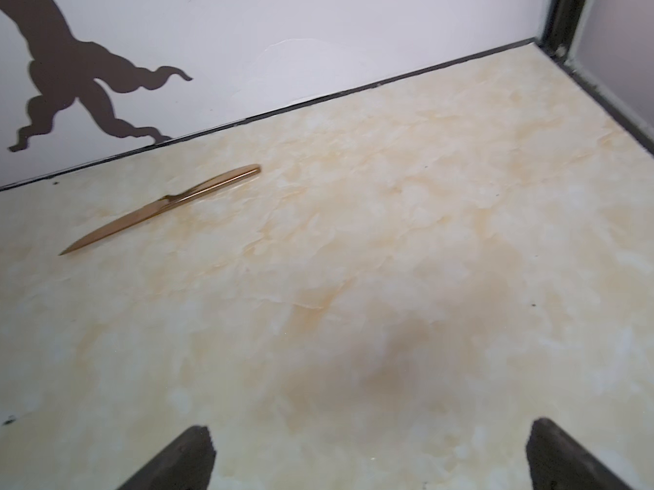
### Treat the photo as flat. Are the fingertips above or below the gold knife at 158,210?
below

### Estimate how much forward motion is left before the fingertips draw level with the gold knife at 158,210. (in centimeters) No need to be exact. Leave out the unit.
27

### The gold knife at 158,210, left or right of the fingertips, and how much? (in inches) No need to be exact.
left by 9

